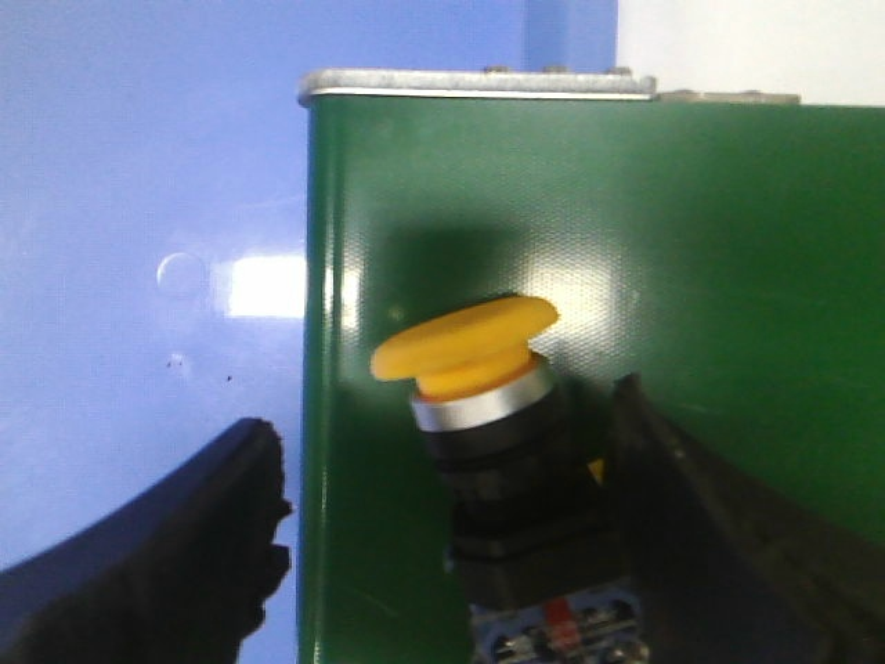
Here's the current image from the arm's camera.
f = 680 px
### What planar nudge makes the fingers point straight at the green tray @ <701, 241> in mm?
Right 56 mm, then up 33 mm.

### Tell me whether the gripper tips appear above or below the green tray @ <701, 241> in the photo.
Below.

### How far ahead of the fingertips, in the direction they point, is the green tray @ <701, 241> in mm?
43 mm.

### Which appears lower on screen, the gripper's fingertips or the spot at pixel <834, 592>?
The spot at pixel <834, 592>.

